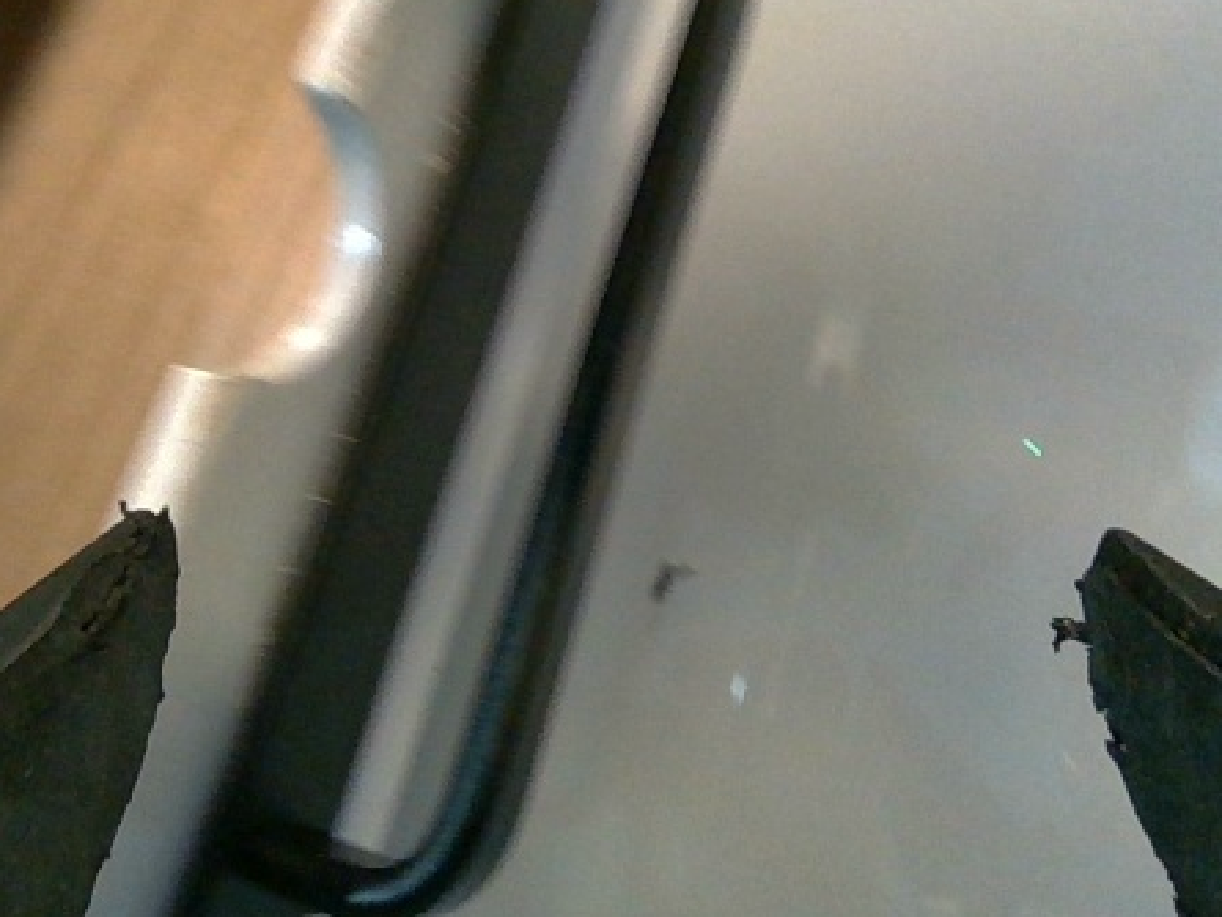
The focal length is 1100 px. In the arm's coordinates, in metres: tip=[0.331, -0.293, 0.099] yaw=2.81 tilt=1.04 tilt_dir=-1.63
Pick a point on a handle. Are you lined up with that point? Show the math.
Handle: at (597, 451)
Where the gripper would land if lowered vertically: (889, 755)
Gap right in the picture: about -0.012 m
Gap up in the picture: about 0.022 m
Picture right, in the arm's axes = (cos(yaw), sin(yaw)) = (cos(2.81), sin(2.81)) = (-0.946, 0.326)
Picture up, in the arm's axes = (-sin(yaw), cos(yaw)) = (-0.326, -0.946)
Move = gap right * picture right + gap up * picture up = -0.012 * (-0.946, 0.326) + 0.022 * (-0.326, -0.946) = (0.004, -0.025) m
Goal = tip + move = (0.331, -0.293) + (0.004, -0.025) = (0.335, -0.318) m
Distance to move = sqrt(0.004^2 + (-0.025)^2) = 0.025 m
Lined up (within 0.02 m)? 0.025 >= 0.02, so no
